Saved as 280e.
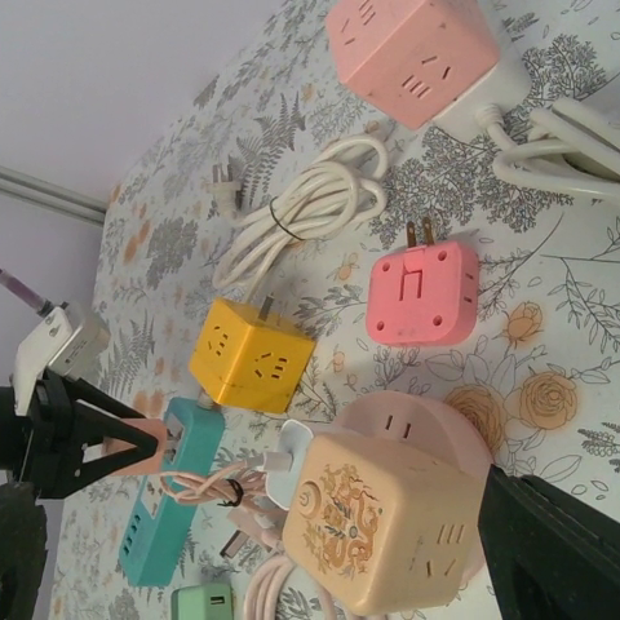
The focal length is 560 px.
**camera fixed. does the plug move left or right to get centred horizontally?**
left

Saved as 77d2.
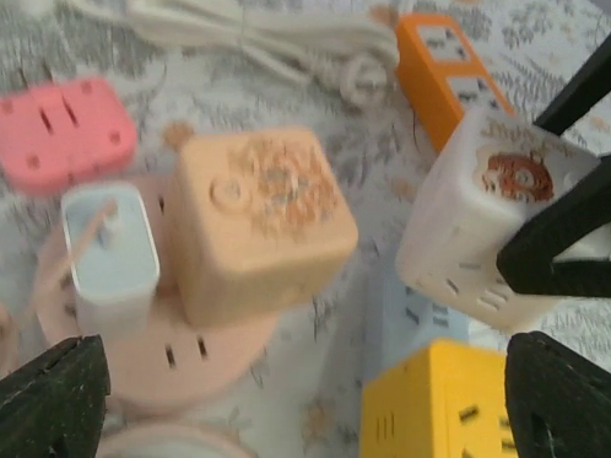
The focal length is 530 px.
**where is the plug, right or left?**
left

